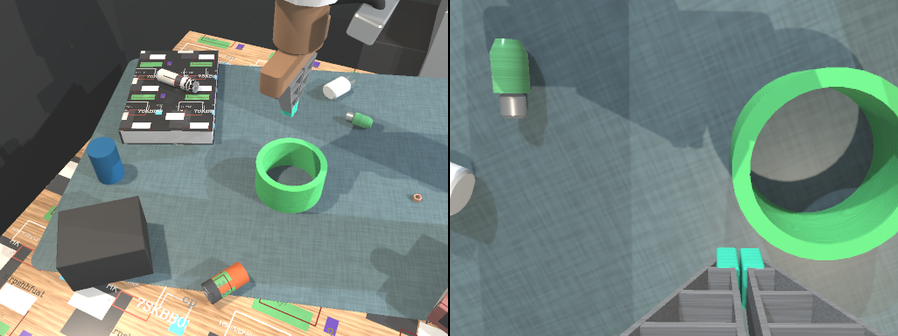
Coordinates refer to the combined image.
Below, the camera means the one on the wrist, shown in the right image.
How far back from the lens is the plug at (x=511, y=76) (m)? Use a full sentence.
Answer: From the viewpoint of this photo, the plug at (x=511, y=76) is 0.218 m away.
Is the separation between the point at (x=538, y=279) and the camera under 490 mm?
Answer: yes
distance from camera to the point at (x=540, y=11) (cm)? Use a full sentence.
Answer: In this image, the depth of the point at (x=540, y=11) is roughly 22.6 cm.
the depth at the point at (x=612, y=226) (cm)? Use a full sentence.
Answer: From the lens, the point at (x=612, y=226) is about 24.9 cm away.
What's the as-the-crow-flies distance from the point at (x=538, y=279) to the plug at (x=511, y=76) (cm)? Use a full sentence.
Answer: Measured point to point, the point at (x=538, y=279) and the plug at (x=511, y=76) are 12.8 cm apart.
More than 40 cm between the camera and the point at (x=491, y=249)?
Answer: no
